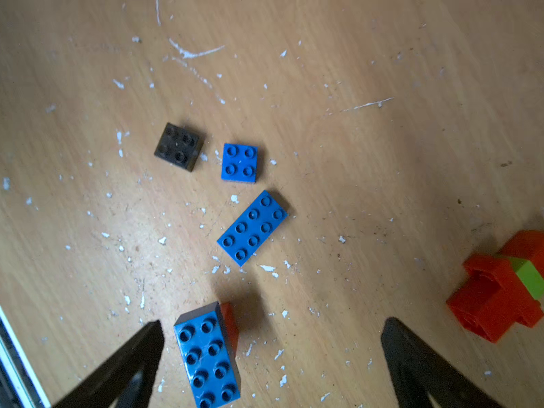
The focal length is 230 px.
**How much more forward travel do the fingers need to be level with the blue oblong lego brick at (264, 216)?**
12.1 cm

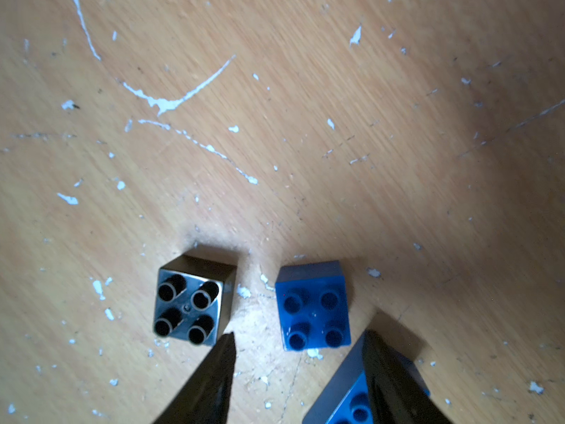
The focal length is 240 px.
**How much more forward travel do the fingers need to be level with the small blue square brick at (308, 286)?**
1.7 cm

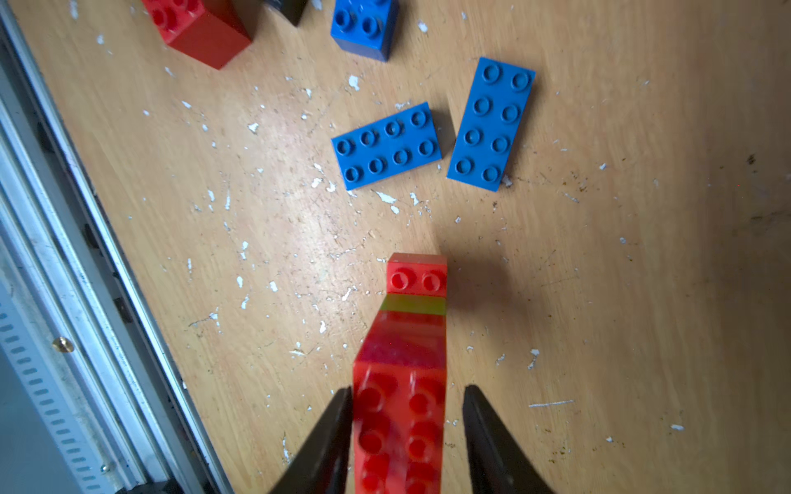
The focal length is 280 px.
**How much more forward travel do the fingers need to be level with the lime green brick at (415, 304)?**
4.3 cm

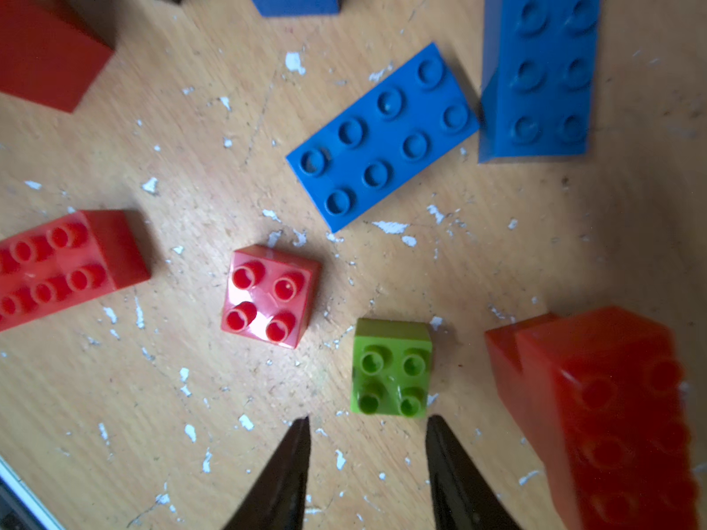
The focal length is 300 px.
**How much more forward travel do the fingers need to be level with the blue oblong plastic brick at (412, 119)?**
5.1 cm

